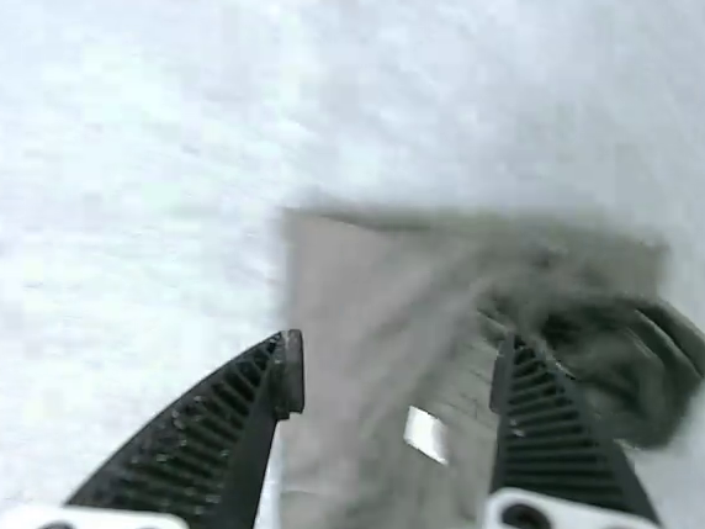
Q1. What depth does the camera see the point at (312, 17) at?
A1. 233mm

Q2. How much distance separates the camera from the point at (374, 301)?
A2. 249mm

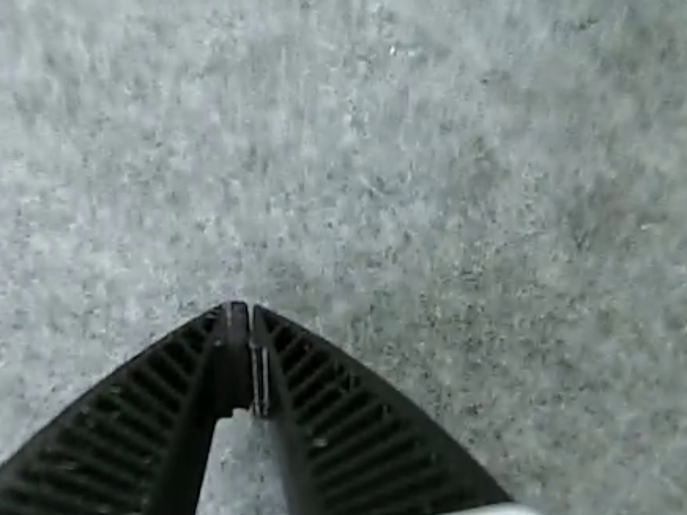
Q3. What depth does the camera see the point at (501, 125) at?
A3. 165mm

Q4. How much distance separates the camera from the point at (585, 216)?
A4. 164mm

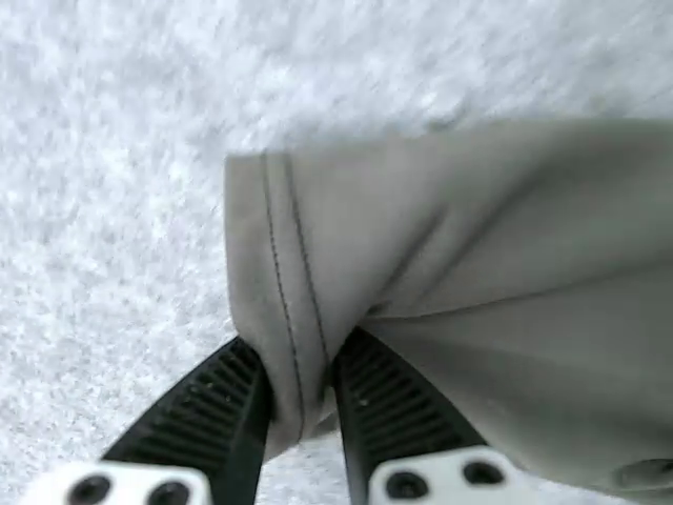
Q5. What depth does the camera see the point at (44, 257) at?
A5. 183mm

Q6. How much distance separates the camera from the point at (294, 475)?
A6. 203mm

